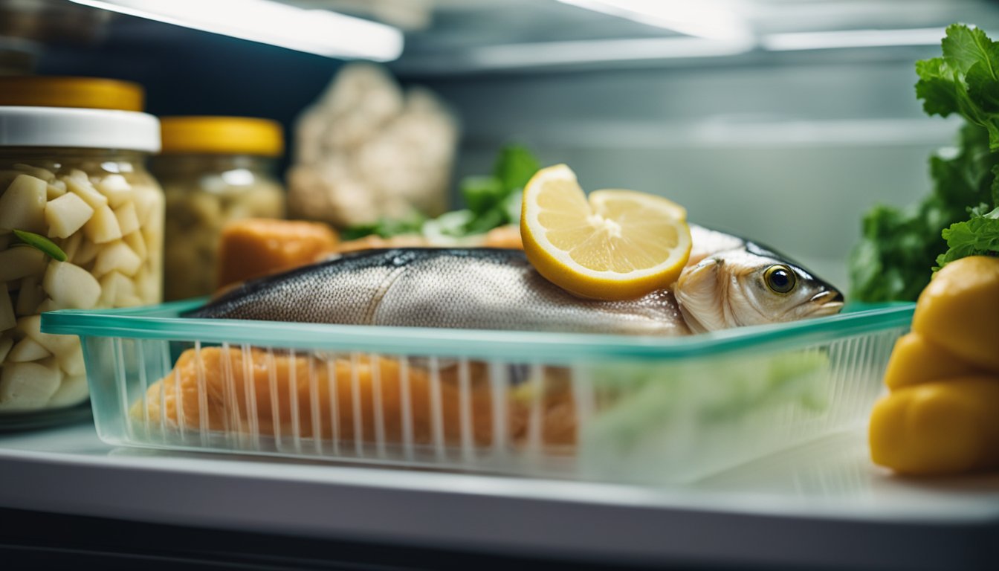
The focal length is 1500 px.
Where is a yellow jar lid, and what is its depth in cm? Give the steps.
Pixel: (222, 136)
Edge pixels: (163, 133), (283, 138)
Size in the image = sqrt((283 - 163)^2 + (138 - 133)^2) = 120 px
True size: about 6.4 cm
Depth = focal length * true size / size in the image = 1500 * 6.4 / 120 = 80.0 cm
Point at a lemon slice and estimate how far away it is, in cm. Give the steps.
Pixel: (603, 237)
Edge pixels: (520, 213), (684, 261)
Size in the image = sqrt((684 - 520)^2 + (261 - 213)^2) = 171 px
True size: about 6.9 cm
Depth = focal length * true size / size in the image = 1500 * 6.9 / 171 = 60.5 cm
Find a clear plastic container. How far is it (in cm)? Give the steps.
Pixel: (479, 391)
Edge pixels: (90, 379), (875, 397)
Size in the image = sqrt((875 - 90)^2 + (397 - 379)^2) = 785 px
True size: about 28.8 cm
Depth = focal length * true size / size in the image = 1500 * 28.8 / 785 = 55.0 cm
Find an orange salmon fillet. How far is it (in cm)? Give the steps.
Pixel: (347, 398)
Edge pixels: (149, 389), (571, 410)
Size in the image = sqrt((571 - 149)^2 + (410 - 389)^2) = 423 px
True size: about 15.9 cm
Depth = focal length * true size / size in the image = 1500 * 15.9 / 423 = 56.4 cm
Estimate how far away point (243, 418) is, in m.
0.580
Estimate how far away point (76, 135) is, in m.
0.633
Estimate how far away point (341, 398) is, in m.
0.562
